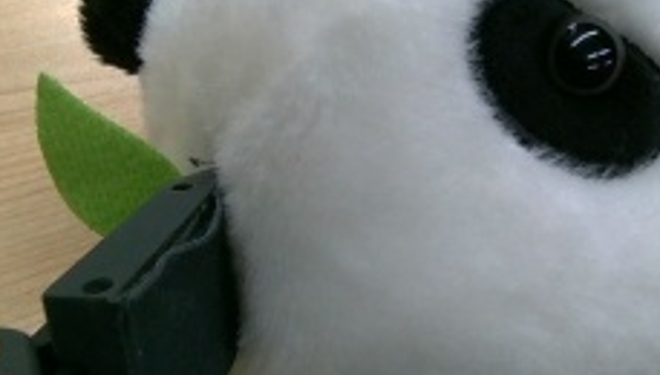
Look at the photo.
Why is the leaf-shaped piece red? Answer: It isn't red; it's green.
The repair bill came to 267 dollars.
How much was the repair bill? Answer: 267 dollars
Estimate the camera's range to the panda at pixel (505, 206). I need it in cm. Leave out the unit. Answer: 6.7
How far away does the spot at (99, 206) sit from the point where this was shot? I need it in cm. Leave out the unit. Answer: 12.2
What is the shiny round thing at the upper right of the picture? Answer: A toy's black eye.
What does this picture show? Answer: A close-up of a black and white plush panda's head, with a green leaf-shaped piece and a dark gripper finger beside it on a light wood-look surface.
